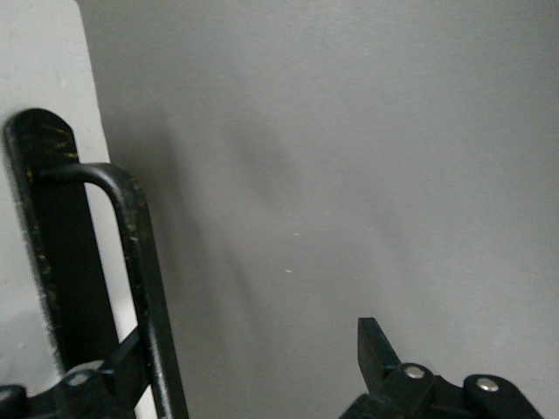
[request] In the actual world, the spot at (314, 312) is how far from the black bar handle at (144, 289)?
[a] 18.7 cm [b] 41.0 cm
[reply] [a]
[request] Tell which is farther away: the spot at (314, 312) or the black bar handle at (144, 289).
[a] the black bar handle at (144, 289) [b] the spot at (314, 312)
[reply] [b]
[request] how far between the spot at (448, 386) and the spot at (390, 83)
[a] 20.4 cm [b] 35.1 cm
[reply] [a]
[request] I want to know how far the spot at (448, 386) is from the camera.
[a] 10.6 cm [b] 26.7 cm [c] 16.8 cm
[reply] [a]
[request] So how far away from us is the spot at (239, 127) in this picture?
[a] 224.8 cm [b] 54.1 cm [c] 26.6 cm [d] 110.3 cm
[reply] [c]
